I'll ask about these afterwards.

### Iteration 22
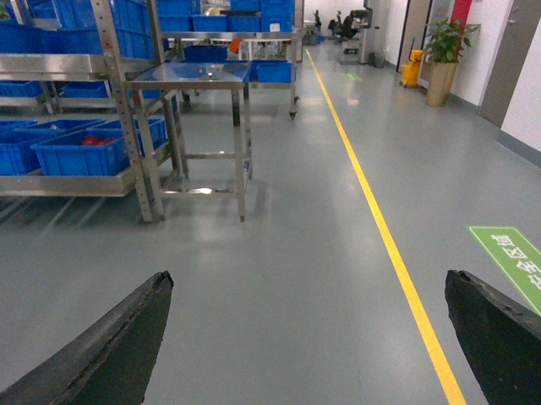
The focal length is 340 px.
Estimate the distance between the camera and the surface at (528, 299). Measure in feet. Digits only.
4.8
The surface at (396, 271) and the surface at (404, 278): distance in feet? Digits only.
0.2
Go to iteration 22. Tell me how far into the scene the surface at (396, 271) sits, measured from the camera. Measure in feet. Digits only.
5.3

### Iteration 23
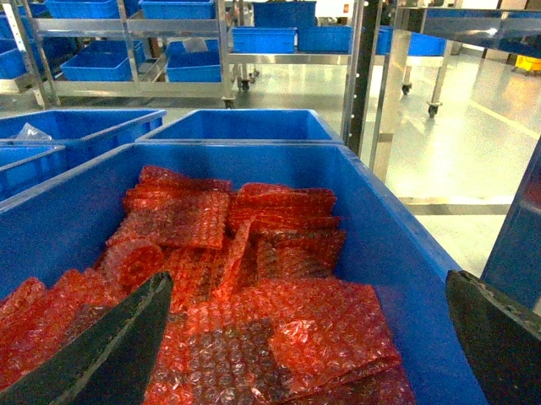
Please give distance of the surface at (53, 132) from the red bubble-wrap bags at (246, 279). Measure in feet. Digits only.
3.1
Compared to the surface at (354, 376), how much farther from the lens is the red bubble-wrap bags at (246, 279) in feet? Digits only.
0.4
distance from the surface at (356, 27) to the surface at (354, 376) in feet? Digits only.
2.4

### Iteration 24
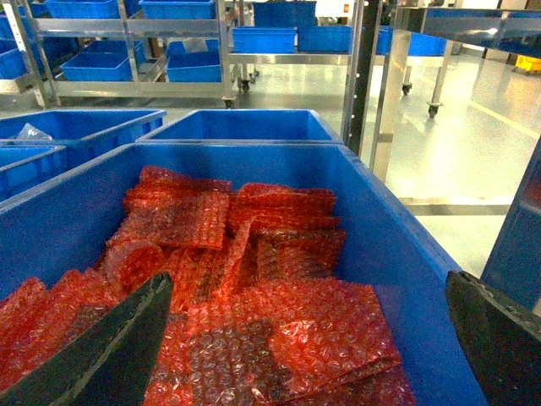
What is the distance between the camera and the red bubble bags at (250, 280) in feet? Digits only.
1.1
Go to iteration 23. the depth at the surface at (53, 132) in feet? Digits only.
3.2
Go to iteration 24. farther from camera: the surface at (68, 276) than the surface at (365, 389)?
Yes
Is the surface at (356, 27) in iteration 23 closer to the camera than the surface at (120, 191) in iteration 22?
Yes
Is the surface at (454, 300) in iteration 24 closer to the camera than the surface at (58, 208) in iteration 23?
Yes
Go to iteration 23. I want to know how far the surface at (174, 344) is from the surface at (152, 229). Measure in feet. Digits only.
0.7
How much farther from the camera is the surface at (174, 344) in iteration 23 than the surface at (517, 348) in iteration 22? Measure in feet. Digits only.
0.6
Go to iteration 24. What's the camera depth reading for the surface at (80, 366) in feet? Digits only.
0.2
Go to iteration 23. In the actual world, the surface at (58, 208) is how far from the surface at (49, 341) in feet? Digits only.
0.6
